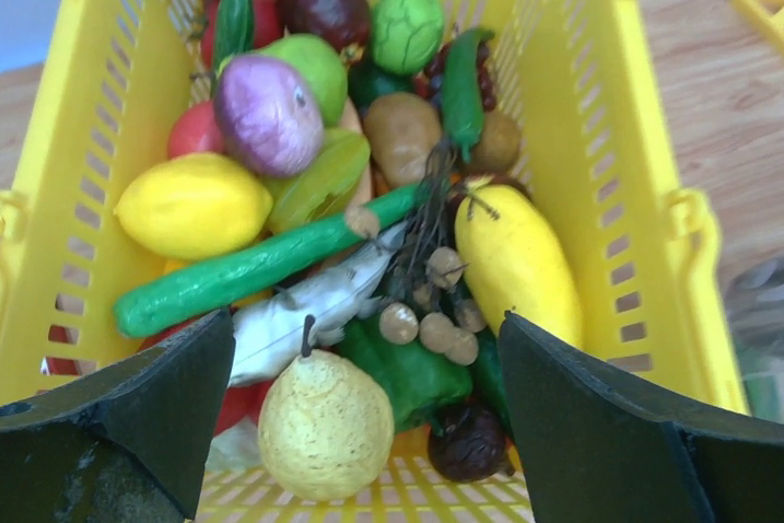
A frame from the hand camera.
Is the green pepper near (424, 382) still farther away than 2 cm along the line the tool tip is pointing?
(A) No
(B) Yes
(B) Yes

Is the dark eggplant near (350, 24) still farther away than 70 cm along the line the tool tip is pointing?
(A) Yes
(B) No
(B) No

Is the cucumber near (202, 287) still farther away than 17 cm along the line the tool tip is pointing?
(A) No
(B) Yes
(A) No

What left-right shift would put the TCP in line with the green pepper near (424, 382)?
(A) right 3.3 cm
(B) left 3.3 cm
(A) right 3.3 cm

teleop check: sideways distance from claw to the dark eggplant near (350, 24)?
Left 1.5 cm.

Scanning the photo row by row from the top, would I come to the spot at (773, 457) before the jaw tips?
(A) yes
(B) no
(B) no

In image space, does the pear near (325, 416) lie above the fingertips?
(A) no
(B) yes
(A) no

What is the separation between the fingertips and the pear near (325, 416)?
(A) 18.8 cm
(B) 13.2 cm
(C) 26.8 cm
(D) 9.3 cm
(D) 9.3 cm

